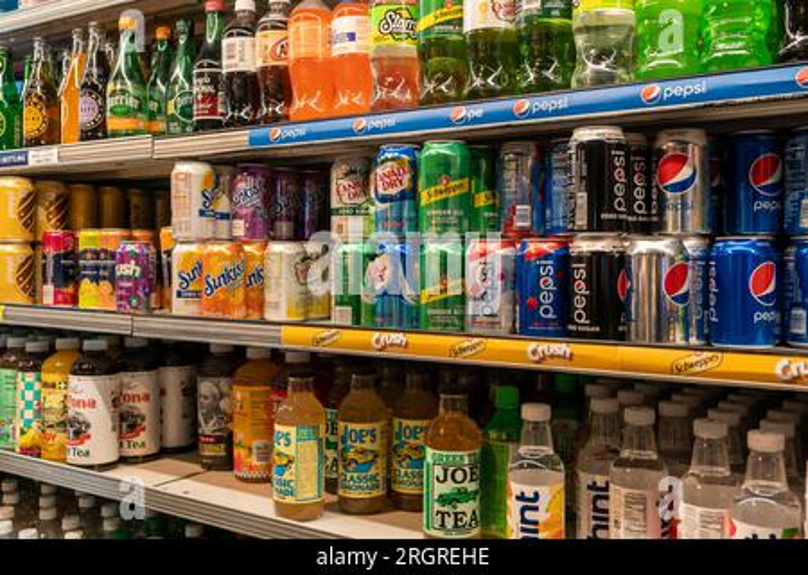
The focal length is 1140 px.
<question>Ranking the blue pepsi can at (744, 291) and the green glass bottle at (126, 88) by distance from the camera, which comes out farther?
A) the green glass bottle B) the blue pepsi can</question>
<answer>A)</answer>
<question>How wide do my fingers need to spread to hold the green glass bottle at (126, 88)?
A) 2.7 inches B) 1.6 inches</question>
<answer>A)</answer>
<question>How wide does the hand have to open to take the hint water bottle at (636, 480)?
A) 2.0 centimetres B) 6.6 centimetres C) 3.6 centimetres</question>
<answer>B)</answer>
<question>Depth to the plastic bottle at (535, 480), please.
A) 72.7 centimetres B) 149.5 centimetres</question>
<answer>B)</answer>
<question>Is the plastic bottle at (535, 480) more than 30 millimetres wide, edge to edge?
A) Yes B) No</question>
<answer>A)</answer>
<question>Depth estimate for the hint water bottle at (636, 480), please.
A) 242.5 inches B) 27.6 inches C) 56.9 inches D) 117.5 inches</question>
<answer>C)</answer>
